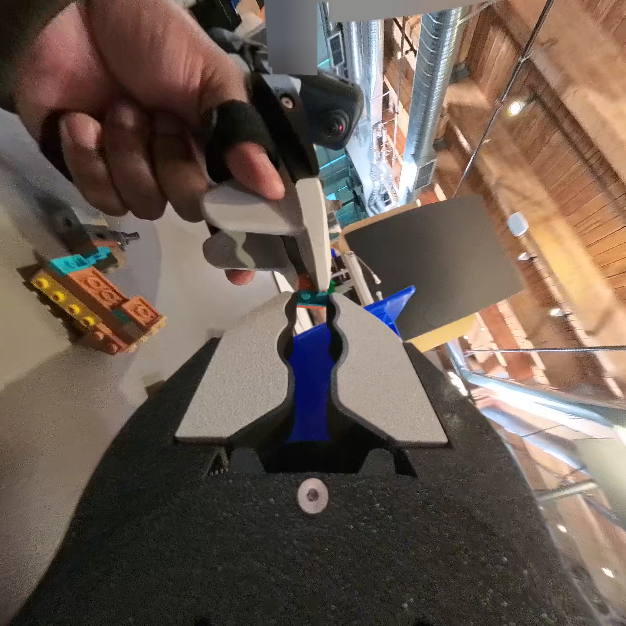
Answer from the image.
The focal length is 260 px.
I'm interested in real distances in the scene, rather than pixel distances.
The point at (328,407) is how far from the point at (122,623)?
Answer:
Around 5.5cm
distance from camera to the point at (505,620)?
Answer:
Around 3.7cm
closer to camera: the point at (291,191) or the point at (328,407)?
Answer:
The point at (328,407)
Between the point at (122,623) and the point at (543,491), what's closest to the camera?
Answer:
The point at (122,623)
